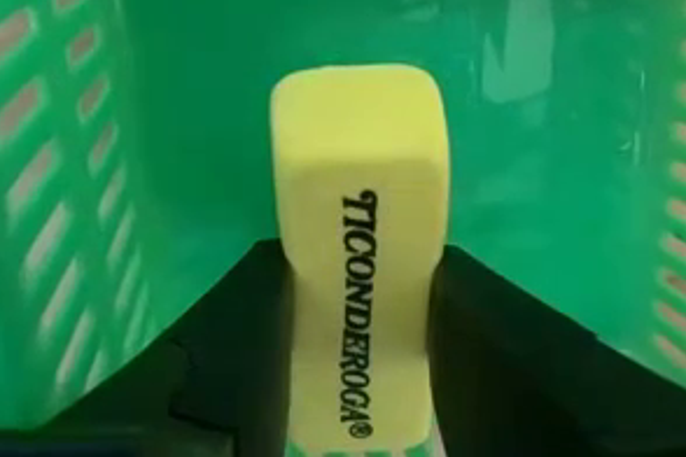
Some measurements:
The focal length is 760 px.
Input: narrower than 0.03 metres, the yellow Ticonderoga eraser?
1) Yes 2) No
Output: 1
